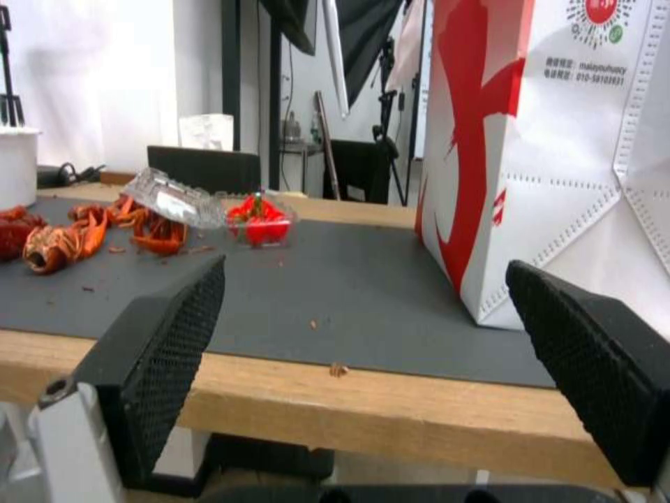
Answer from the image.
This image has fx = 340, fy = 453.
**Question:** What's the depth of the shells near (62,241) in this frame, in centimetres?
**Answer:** About 32.7 cm

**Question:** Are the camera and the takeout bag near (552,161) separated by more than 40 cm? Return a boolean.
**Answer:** False

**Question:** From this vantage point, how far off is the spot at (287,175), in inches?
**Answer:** About 75.6 in

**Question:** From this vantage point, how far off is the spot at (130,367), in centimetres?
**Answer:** About 7.2 cm

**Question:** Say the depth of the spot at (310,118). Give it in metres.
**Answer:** About 2.848 m

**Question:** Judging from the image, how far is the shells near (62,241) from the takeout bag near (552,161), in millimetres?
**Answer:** About 439 mm

